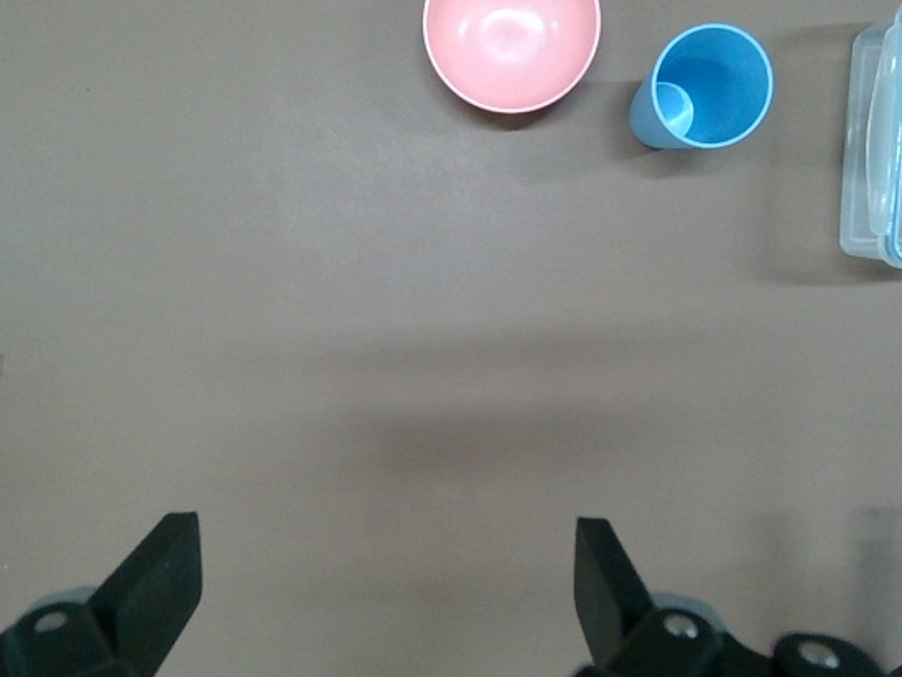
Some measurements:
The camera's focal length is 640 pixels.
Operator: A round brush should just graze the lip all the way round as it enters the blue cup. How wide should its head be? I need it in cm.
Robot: 8
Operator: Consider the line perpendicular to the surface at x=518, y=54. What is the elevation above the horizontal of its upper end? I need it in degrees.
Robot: 84
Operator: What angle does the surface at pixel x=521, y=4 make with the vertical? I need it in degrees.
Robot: 67
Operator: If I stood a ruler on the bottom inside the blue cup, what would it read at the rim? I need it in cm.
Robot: 10
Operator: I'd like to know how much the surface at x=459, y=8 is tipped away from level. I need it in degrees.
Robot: 39
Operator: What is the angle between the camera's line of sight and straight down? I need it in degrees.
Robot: 9
